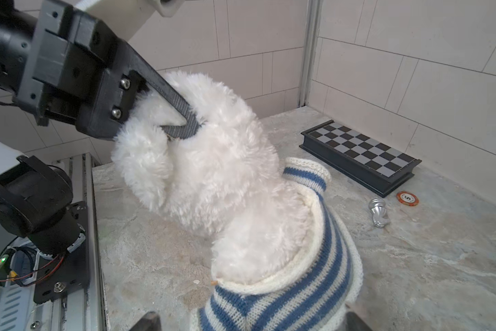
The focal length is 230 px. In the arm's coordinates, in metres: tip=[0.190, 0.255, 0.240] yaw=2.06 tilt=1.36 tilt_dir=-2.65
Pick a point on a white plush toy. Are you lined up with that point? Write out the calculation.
White plush toy: at (213, 172)
Where the gripper would land if it went straight down: below the picture
Gap right in the picture ≈ -0.020 m
Gap up in the picture ≈ 0.096 m
Picture right, in the arm's axes = (cos(yaw), sin(yaw)) = (cos(2.06), sin(2.06)) = (-0.470, 0.883)
Picture up, in the arm's axes = (-sin(yaw), cos(yaw)) = (-0.883, -0.470)
Move = gap right × picture right + gap up × picture up = -0.020 × (-0.470, 0.883) + 0.096 × (-0.883, -0.470) = (-0.075, -0.063) m
New position = tip + move = (0.190, 0.255) + (-0.075, -0.063) = (0.115, 0.192) m
Distance to move = √((-0.075)² + (-0.063)²) = 0.098 m
Lined up (within 0.02 m)? 0.098 ≥ 0.02, so no
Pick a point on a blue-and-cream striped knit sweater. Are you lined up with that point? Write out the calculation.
Blue-and-cream striped knit sweater: at (283, 304)
Where the gripper would land if it went straight down: below the picture
Gap right in the picture ≈ 0.028 m
Gap up in the picture ≈ 0.037 m
Picture right, in the arm's axes = (cos(yaw), sin(yaw)) = (cos(2.06), sin(2.06)) = (-0.470, 0.883)
Picture up, in the arm's axes = (-sin(yaw), cos(yaw)) = (-0.883, -0.470)
Move = gap right × picture right + gap up × picture up = 0.028 × (-0.470, 0.883) + 0.037 × (-0.883, -0.470) = (-0.046, 0.007) m
New position = tip + move = (0.190, 0.255) + (-0.046, 0.007) = (0.144, 0.262) m
Distance to move = √((-0.046)² + 0.007²) = 0.047 m
Lined up (within 0.02 m)? 0.047 ≥ 0.02, so no
